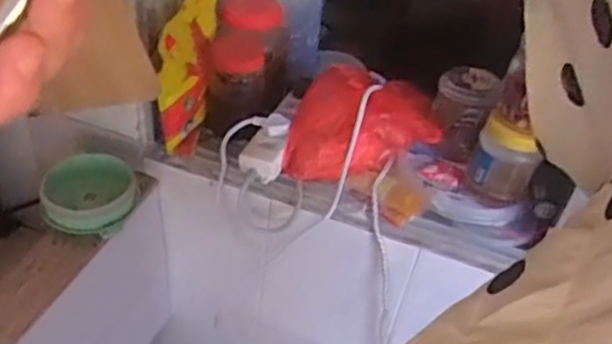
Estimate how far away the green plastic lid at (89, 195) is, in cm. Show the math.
Edge pixels: (38, 193), (139, 193)
Physical span ≈ 13.2 cm
Span in pixels = 139 - 38 = 101 px
Focal length ≈ 650 px
Distance = focal length × physical span / span in pixels = 650 × 13.2 / 101 = 85.0 cm
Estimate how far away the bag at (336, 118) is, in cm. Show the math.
Edge pixels: (288, 130), (443, 131)
Physical span ≈ 20.6 cm
Span in pixels = √((443 - 288)² + (131 - 130)²) = 155 px
Distance = focal length × physical span / span in pixels = 650 × 20.6 / 155 = 86.4 cm
